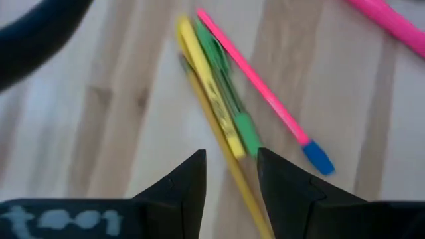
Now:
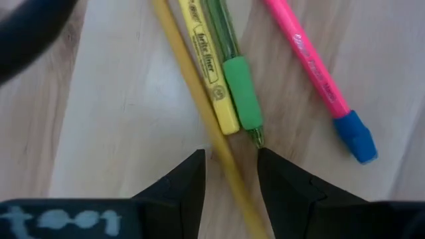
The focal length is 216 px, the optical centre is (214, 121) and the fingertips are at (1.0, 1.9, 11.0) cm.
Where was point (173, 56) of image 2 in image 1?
[203, 112]
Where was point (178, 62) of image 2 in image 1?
[206, 115]
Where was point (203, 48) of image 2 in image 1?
[218, 107]
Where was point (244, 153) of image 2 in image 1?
[251, 172]
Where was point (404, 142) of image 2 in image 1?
[356, 159]
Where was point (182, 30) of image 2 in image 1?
[209, 97]
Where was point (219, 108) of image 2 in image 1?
[231, 142]
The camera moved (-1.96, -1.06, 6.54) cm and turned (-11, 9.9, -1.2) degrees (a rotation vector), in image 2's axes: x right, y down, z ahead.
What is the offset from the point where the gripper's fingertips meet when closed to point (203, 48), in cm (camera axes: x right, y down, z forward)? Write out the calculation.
In image 1: (218, 107)
Lens distortion: small
Corrected for the turn = (218, 107) rotated by (11, -9.9, 1.2) degrees = (181, 63)
Disparity in x = 181 − 203 = -22 px
Pixels from centre = 181 − 214 = -33 px
Depth = (focal length × move right − pixels from centre × move ahead) / disparity = (216 × (-1.96) − (-33) × 6.54) / (-22) = (-423.36 − (-215.82)) / (-22) = -207.54 / (-22) = 9.4 cm
Right of the camera = (x − centre x) × depth / focal length = (203 − 214) × 9.4 / 216 = -0.5 cm
Down from the camera = (y − centre y) × depth / focal length = (48 − 121) × 9.4 / 216 = -3.2 cm
Offset = (right, down, depth) − fingertips = (-0.5, -3.2, 9.4) − (1.0, 1.9, 11.0) = (-1.5, -5.1, -1.6) cm
Between the fingers? no
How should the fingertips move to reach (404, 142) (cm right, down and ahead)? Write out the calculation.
In image 1: (356, 159)
Lens distortion: small
Corrected for the turn = (356, 159) rotated by (11, -9.9, 1.2) degrees = (306, 118)
Disparity in x = 306 − 404 = -98 px
Pixels from centre = 306 − 214 = 92 px
Depth = (focal length × move right − pixels from centre × move ahead) / disparity = (216 × (-1.96) − 92 × 6.54) / (-98) = (-423.36 − 601.68) / (-98) = -1025.04 / (-98) = 10.5 cm
Right of the camera ≈ 9.4 cm
Down from the camera ≈ 1.0 cm
Offset = (right, down, depth) − fingertips = (9.4, 1.0, 10.5) − (1.0, 1.9, 11.0) = (8.4, -0.9, -0.5) cm
Between the fingers? no
